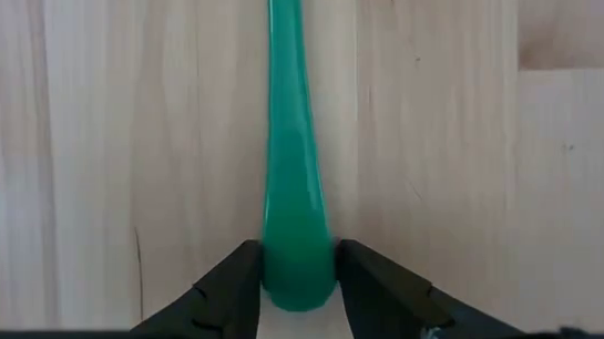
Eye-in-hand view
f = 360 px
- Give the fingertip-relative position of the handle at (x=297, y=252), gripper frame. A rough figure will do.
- 0 centimeters to the left, then 1 centimeter up, then 1 centimeter back.
